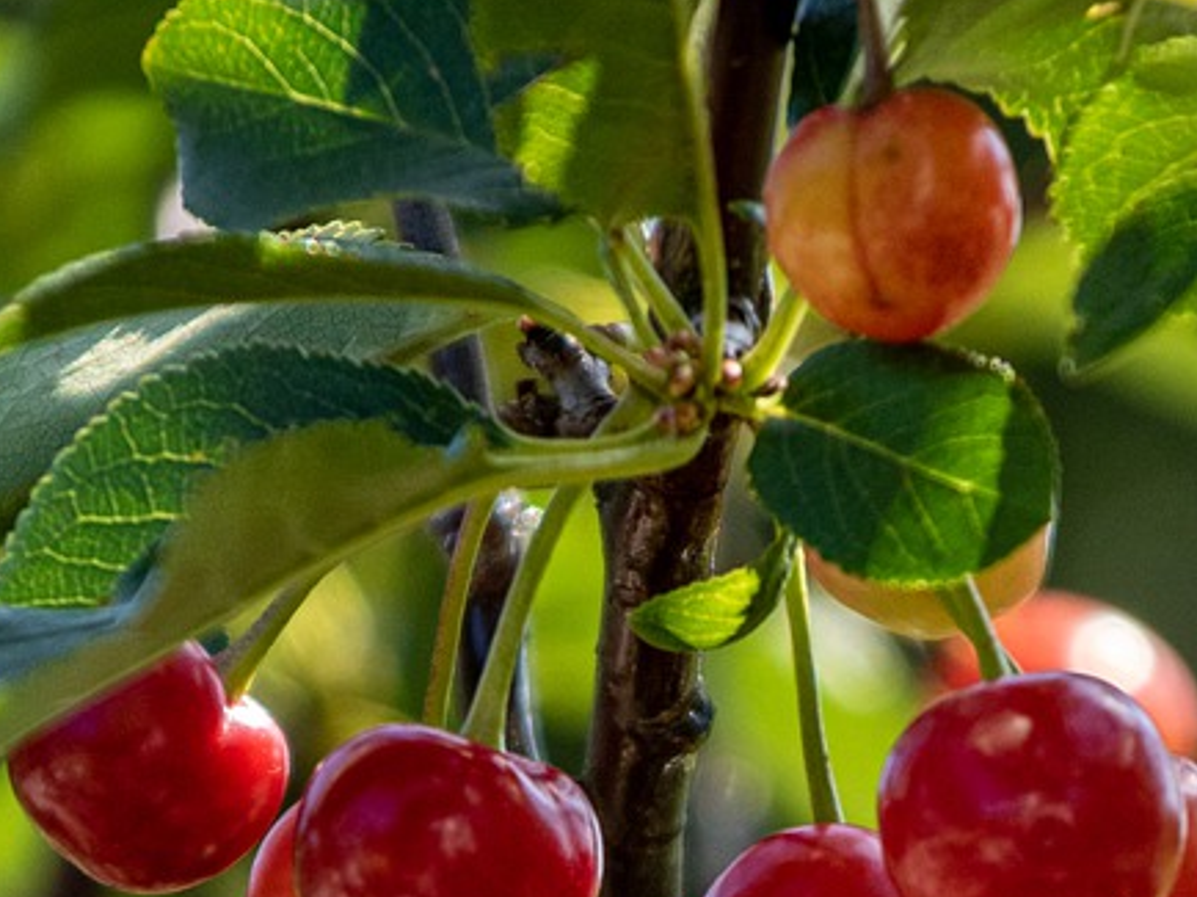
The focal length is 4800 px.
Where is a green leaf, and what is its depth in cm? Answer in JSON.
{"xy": [37, 663], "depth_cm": 25.1}
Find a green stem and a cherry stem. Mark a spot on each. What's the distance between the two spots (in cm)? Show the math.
Green stem: pixel (517, 614), depth ≈ 29.6 cm
Cherry stem: pixel (806, 694), depth ≈ 30.3 cm
Difference across the image ≈ 1.8 cm
Depth difference = 30.3 - 29.6 = 0.7 cm
Total distance = √(difference across the image² + depth difference²) = √(1.8² + 0.7²) = 1.9 cm
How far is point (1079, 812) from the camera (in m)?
0.285
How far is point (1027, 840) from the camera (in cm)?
28.5
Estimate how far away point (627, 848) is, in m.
0.296
